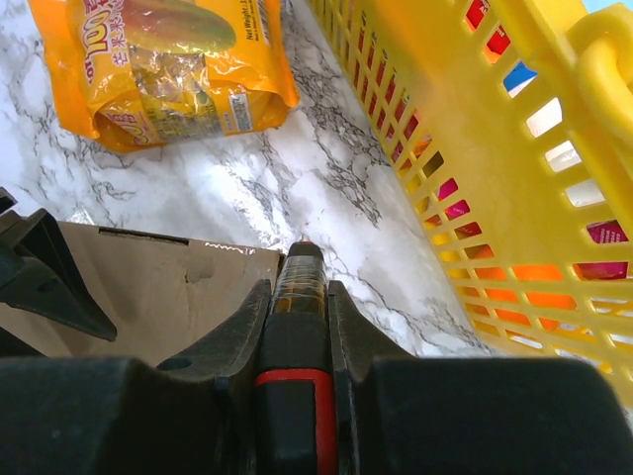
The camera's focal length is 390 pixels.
Of pixel (67, 282) and pixel (609, 369), which lies nearer to the camera? -> pixel (609, 369)
Where along the depth axis is pixel (532, 300), counting from the camera? A rough figure will do. Write numbers in words. -> twenty-one centimetres
Looking at this photo, is pixel (510, 140) farther from the camera than pixel (257, 145)? -> no
Report the depth value at pixel (434, 288). A rough figure will do. Write numbers in words. -> thirty-three centimetres
Pixel (617, 295) — depth? A rough figure will do. Write numbers in words. -> fifteen centimetres
I want to know how far pixel (609, 369) is from pixel (532, 300). A rough figure will do. Write numbers in words. -> five centimetres
